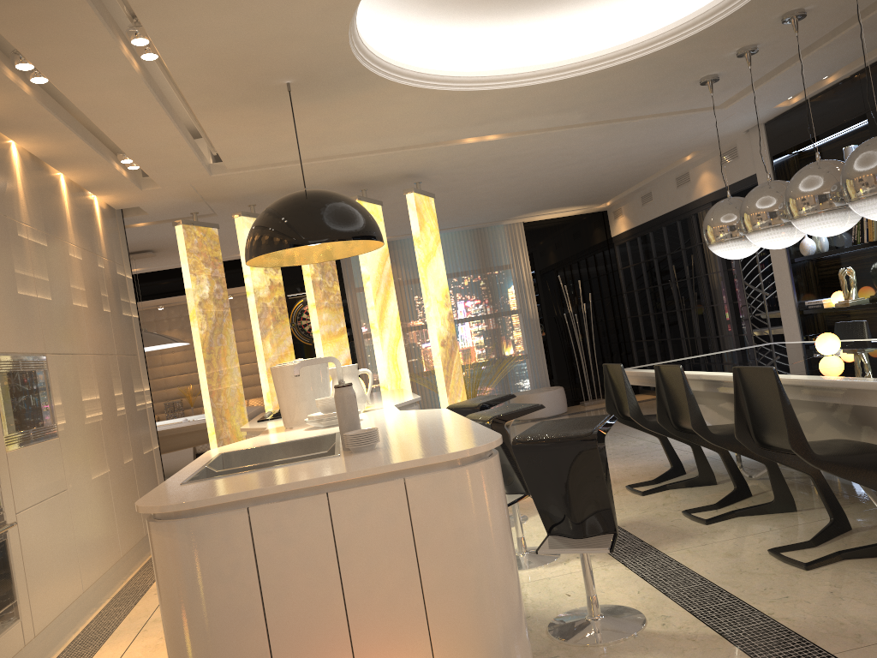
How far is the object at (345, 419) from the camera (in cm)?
247.3
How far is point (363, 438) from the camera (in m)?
2.36
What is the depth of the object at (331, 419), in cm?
351.5
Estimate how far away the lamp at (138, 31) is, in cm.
327.7
